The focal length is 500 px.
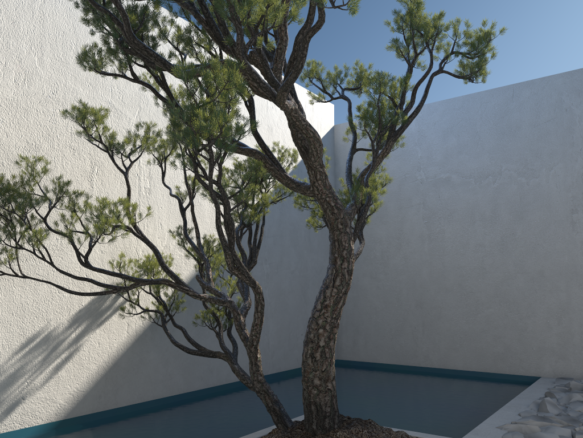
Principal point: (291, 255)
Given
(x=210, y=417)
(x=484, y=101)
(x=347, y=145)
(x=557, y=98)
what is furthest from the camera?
(x=347, y=145)

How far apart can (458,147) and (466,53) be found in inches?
97.3

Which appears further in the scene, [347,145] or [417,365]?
[347,145]

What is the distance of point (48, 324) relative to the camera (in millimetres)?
3079

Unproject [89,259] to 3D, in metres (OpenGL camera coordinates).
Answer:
(-1.34, -0.03, -3.32)

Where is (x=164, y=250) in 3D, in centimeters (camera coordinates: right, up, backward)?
(-97, 4, -383)

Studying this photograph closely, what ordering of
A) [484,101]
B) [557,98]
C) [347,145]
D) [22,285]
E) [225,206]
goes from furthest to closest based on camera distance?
1. [347,145]
2. [484,101]
3. [557,98]
4. [22,285]
5. [225,206]

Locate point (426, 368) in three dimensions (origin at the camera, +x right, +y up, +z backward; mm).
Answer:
(1386, -1163, -5185)

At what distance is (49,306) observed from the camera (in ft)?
10.1

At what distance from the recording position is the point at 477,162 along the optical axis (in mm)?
4988

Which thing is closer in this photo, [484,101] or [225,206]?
[225,206]

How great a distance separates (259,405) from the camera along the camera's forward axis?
12.2 ft

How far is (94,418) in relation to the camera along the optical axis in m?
3.30

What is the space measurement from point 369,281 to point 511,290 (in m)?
1.49

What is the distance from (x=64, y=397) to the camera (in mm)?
3143

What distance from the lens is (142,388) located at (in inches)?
142

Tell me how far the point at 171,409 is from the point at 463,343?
292cm

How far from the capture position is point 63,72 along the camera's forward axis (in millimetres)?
3236

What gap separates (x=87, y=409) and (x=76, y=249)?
3.96 feet

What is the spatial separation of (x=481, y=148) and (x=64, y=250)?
3.90m

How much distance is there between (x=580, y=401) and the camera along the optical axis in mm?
3309

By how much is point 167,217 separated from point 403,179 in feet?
8.94

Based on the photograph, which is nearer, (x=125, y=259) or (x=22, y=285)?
(x=22, y=285)
